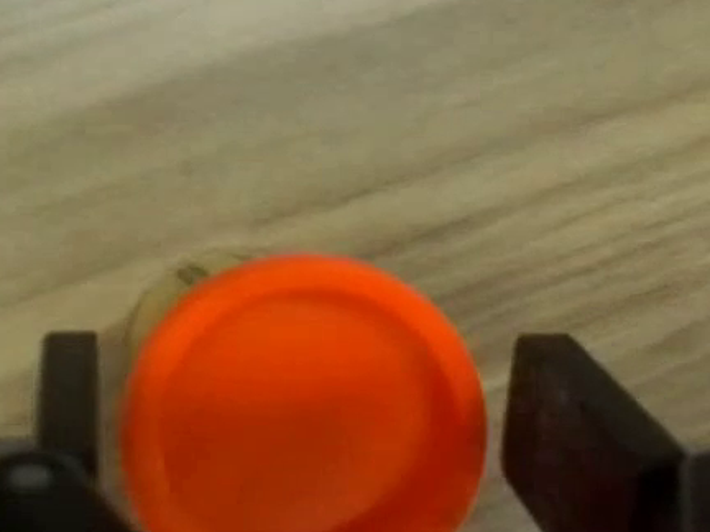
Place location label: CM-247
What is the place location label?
CM-247
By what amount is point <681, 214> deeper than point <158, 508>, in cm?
7.5 centimetres
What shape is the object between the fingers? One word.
Round
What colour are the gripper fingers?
The gripper fingers are black.
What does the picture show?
A round, bright orange object sits between two dark gripper fingers above a wood-grain surface.
